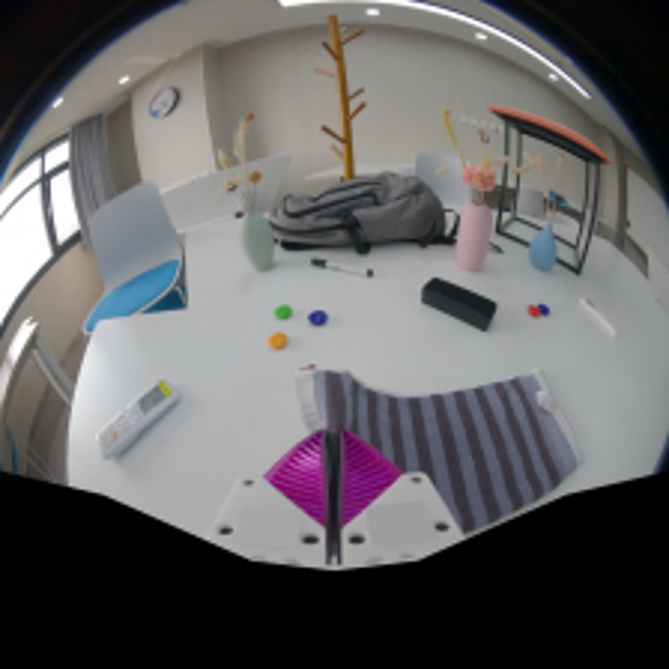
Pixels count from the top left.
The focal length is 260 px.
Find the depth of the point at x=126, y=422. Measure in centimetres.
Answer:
The depth is 25.8 centimetres.
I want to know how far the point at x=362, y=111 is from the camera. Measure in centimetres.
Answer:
It's about 177.5 centimetres away.
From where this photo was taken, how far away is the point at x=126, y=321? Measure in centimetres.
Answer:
Roughly 48.4 centimetres.
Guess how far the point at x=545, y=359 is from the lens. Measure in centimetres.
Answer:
Roughly 31.3 centimetres from the viewpoint.
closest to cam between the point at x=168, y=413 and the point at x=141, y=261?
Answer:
The closer one is the point at x=168, y=413.
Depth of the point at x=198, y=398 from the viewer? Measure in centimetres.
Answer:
Maybe 31.6 centimetres.
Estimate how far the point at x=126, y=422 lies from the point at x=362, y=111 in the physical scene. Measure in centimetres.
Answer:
Approximately 274.4 centimetres.
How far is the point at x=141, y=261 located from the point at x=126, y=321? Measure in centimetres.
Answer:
Looks like 54.4 centimetres.
